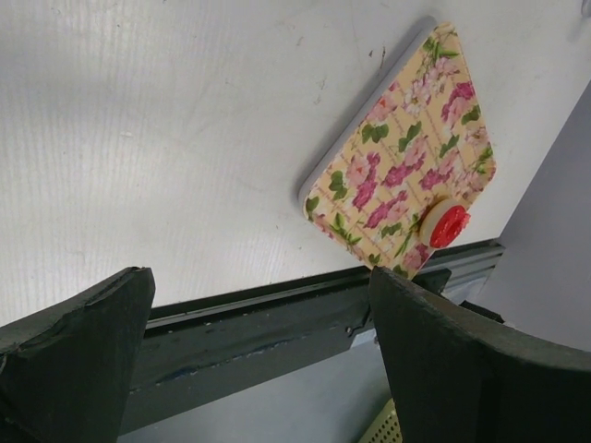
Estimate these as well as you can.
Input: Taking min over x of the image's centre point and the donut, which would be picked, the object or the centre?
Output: the centre
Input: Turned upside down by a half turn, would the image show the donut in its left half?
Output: yes
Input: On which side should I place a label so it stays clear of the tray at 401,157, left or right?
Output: left
